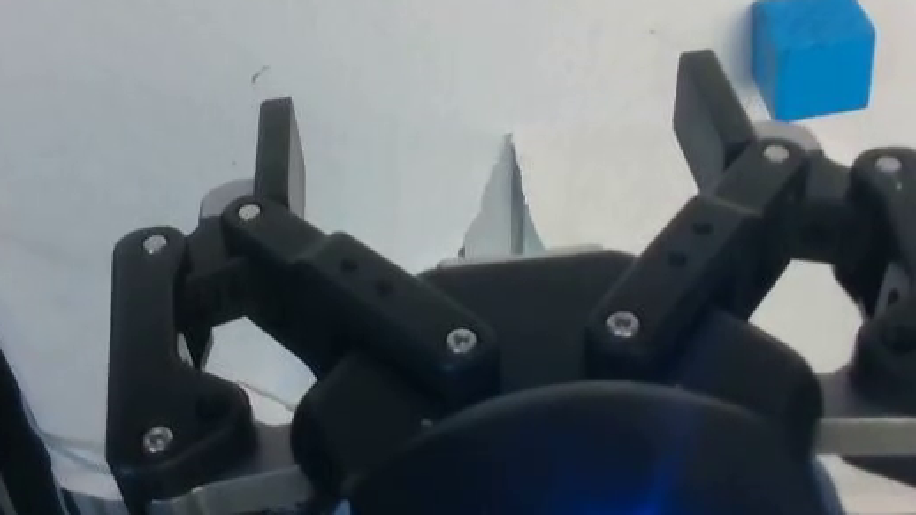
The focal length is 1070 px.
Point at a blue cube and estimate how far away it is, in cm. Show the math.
Pixel: (812, 36)
Edges: (752, 62), (874, 42)
Apparent span = sqrt((874 - 752)^2 + (62 - 42)^2) = 124 px
Physical span: about 6.4 cm
Depth = focal length * physical span / apparent span = 1070 * 6.4 / 124 = 55.2 cm
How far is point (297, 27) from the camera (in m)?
0.611
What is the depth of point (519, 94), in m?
0.637
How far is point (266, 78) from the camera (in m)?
0.635
